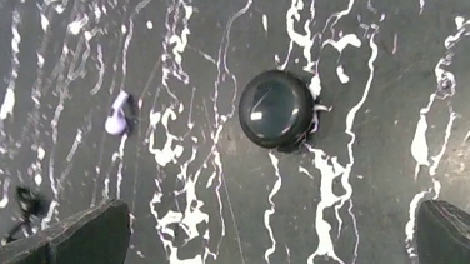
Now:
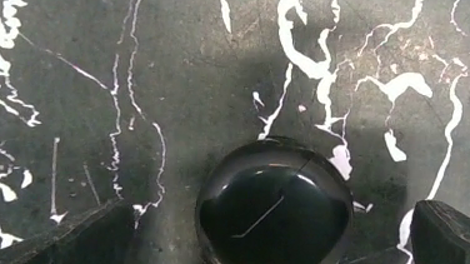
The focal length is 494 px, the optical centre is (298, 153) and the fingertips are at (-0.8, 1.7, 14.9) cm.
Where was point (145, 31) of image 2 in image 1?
[232, 35]
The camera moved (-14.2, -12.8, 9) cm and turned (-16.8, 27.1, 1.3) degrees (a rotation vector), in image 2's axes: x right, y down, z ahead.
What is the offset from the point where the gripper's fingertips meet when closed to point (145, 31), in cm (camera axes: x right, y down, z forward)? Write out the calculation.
Same point in image 1: (232, 35)
Lens distortion: small
Without the rotation = (232, 35) rotated by (16.8, -27.1, -1.3) degrees = (-85, -182)
Shift in x = -85 - 145 = -230 px
Pixels from centre = -85 - 298 = -383 px
Depth = (focal length * move right - pixels from centre * move ahead) / shift = (494 * (-14.2) - (-383) * 9) / (-230) = (-7014.8 - (-3447)) / (-230) = -3567.8 / (-230) = 15.5 cm
Right of the camera = (x - centre x) * depth / focal length = (145 - 298) * 15.5 / 494 = -4.8 cm
Down from the camera = (y - centre y) * depth / focal length = (31 - 153) * 15.5 / 494 = -3.8 cm
From the fingertips = (right, down, depth) - fingertips = (-4.8, -3.8, 15.5) - (-0.8, 1.7, 14.9) = (-4.0, -5.5, 0.6) cm
Between the fingers? no
